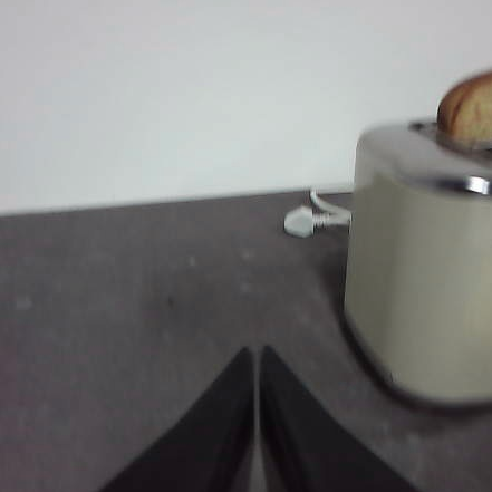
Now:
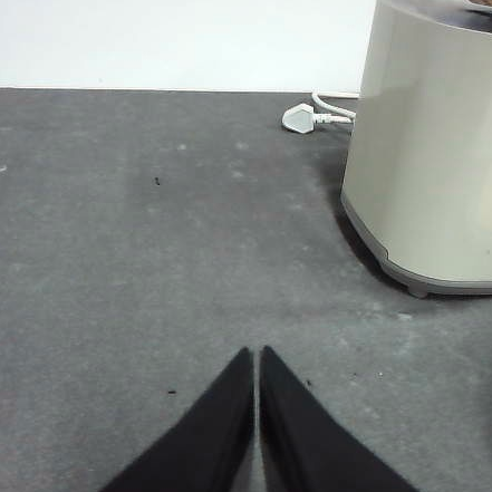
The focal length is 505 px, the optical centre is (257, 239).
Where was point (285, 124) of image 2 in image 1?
[287, 229]
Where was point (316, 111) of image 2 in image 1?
[315, 212]
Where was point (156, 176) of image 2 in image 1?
[170, 297]
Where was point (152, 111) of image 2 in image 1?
[162, 224]
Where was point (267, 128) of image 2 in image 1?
[271, 233]
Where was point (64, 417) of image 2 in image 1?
out of view
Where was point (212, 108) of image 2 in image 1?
[218, 216]
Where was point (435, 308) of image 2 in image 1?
[443, 425]
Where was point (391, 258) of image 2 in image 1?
[394, 378]
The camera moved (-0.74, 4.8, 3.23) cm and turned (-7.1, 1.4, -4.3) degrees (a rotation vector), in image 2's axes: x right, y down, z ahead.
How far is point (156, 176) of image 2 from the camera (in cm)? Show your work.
Same point in image 1: (170, 297)
Lens distortion: small
With the camera's turn undone = (170, 297) rotated by (7.1, -1.4, 4.3) degrees = (156, 227)
Parallax in y = 227 - 176 = 51 px
Pixels from centre = 227 - 239 = -12 px
Depth = (focal length * move down - pixels from centre * move ahead) / parallax = (505 * 4.8 - (-12) * 3.23) / 51 = (2424 - (-38.76)) / 51 = 2462.76 / 51 = 48.3 cm
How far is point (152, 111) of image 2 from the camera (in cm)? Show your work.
Same point in image 1: (162, 224)
Lens distortion: small
With the camera's turn undone = (162, 224) rotated by (7.1, -1.4, 4.3) degrees = (152, 153)
Parallax in y = 153 - 111 = 42 px
Pixels from centre = 153 - 239 = -86 px
Depth = (focal length * move down - pixels from centre * move ahead) / parallax = (505 * 4.8 - (-86) * 3.23) / 42 = (2424 - (-277.78)) / 42 = 2701.78 / 42 = 64.3 cm
